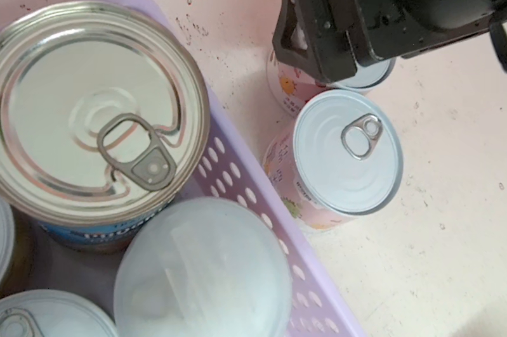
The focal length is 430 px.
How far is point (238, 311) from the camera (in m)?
0.180
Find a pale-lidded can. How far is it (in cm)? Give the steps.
Pixel: (88, 95)
Edge pixels: (2, 31), (171, 200)
Size in pixels = √((171 − 2)² + (200 − 31)²) = 239 px
Actual size ≈ 8.6 cm
Distance = focal length × actual size / size in pixels = 430 × 8.6 / 239 = 15.5 cm
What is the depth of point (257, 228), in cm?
19.4
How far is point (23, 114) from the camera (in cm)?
15.4
